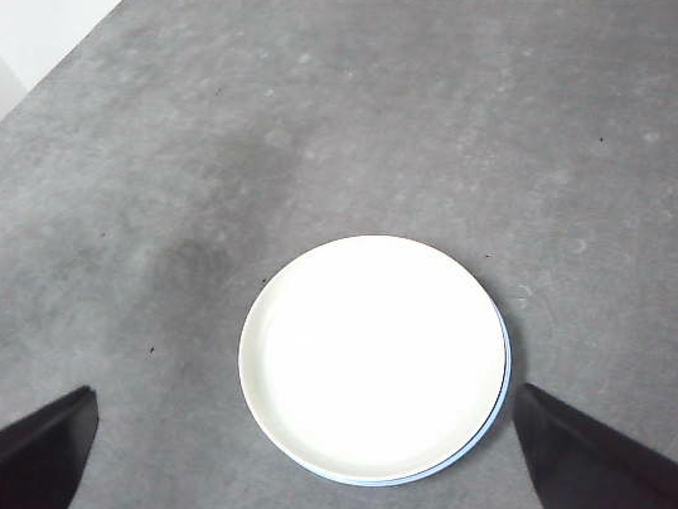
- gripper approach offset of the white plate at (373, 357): 29.9 centimeters
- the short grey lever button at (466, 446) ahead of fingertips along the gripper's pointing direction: Not in this picture
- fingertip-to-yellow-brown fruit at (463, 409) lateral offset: Not in frame
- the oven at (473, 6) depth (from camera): Not visible
